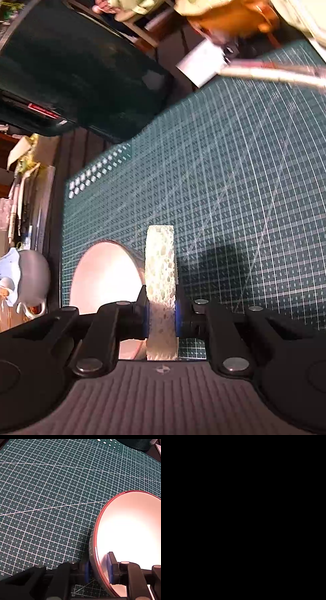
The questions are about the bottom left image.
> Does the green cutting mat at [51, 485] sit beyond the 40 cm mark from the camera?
No.
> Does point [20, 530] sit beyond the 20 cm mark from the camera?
No.
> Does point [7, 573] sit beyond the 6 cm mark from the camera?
Yes.
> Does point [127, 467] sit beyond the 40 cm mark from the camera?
No.
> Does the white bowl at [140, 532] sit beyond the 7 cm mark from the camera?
Yes.
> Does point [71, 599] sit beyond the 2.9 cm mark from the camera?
Yes.
